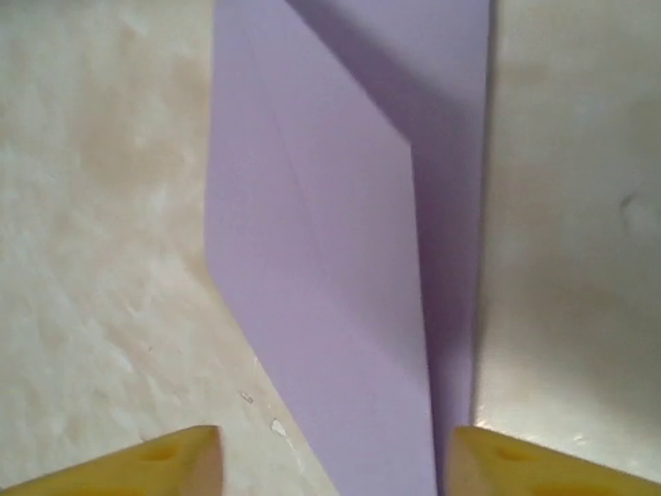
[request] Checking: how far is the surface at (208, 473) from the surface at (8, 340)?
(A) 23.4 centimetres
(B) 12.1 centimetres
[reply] (A) 23.4 centimetres
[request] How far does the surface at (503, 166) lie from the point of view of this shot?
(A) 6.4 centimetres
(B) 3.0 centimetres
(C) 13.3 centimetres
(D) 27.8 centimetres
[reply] (C) 13.3 centimetres
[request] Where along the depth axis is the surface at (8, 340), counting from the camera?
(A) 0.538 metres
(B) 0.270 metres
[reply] (B) 0.270 metres
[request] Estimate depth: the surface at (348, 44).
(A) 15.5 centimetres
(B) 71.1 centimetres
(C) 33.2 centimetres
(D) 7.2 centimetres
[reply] (A) 15.5 centimetres
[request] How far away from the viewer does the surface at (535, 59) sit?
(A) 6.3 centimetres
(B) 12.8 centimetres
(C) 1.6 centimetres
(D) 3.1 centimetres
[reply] (B) 12.8 centimetres
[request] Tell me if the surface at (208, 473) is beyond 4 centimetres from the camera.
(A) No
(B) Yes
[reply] (B) Yes
